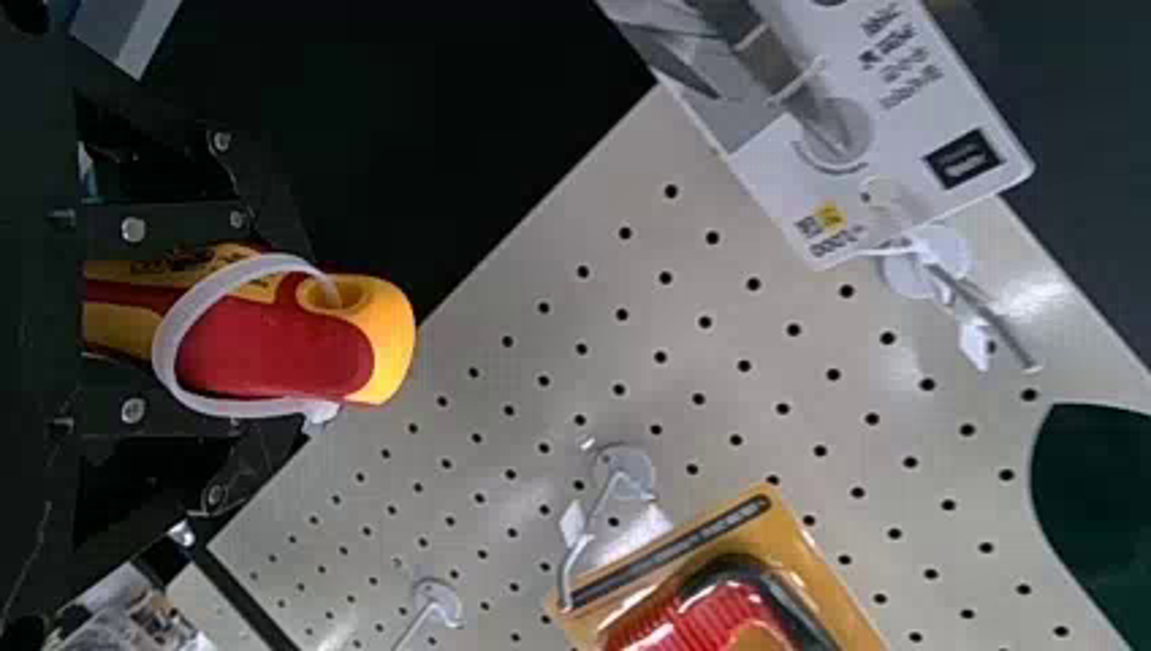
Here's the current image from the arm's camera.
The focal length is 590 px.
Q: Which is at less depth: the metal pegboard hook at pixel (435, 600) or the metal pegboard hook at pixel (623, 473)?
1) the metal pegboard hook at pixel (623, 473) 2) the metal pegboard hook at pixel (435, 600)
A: 1) the metal pegboard hook at pixel (623, 473)
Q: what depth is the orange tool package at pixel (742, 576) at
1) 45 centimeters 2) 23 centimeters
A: 2) 23 centimeters
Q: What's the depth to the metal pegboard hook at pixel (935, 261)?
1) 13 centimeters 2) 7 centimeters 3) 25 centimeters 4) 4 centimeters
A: 3) 25 centimeters
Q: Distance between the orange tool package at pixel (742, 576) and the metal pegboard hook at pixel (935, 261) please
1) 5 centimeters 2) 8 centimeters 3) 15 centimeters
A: 3) 15 centimeters
